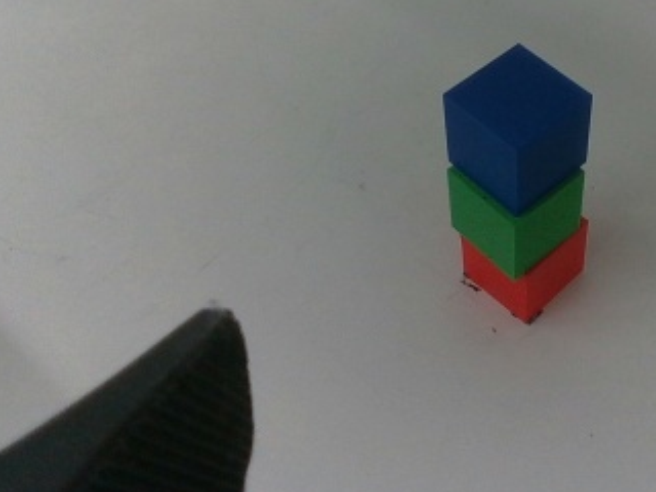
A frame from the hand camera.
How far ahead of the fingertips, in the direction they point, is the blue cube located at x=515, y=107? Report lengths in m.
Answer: 0.274
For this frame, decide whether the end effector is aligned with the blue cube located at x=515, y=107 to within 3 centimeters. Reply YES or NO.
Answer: NO
